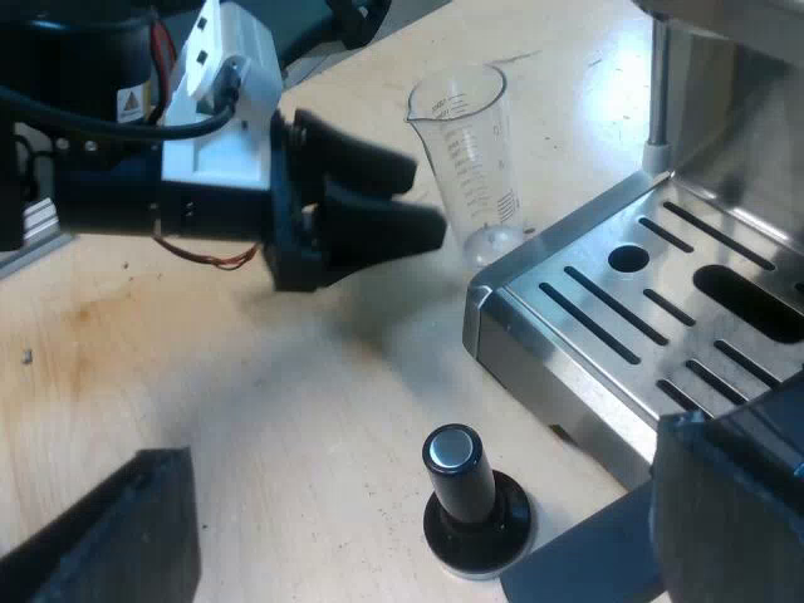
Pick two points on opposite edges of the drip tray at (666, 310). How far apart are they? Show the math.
Actual size ≈ 13.6 cm
Opposite edges: (524, 402), (765, 235)
Apparent size = √((765 − 524)² + (402 − 235)²) = 293 px
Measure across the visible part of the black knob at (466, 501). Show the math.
Actual size ≈ 4.5 cm
Opposite edges: (426, 535), (502, 473)
Apparent size = √((502 − 426)² + (535 − 473)²) = 98 px
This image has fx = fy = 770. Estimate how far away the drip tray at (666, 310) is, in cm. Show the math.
Distance = focal length × actual size ÷ apparent size = 770 × 13.6 ÷ 293 = 35.7 cm
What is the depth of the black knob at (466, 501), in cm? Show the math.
Distance = focal length × actual size ÷ apparent size = 770 × 4.5 ÷ 98 = 35.4 cm
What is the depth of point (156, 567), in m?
0.094
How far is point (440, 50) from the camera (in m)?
0.654
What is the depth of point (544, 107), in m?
0.566
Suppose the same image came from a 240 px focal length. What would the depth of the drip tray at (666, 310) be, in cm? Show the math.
Distance = focal length × actual size ÷ apparent size = 240 × 13.6 ÷ 293 = 11.1 cm
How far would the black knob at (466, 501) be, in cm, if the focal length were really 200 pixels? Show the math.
Distance = focal length × actual size ÷ apparent size = 200 × 4.5 ÷ 98 = 9.2 cm
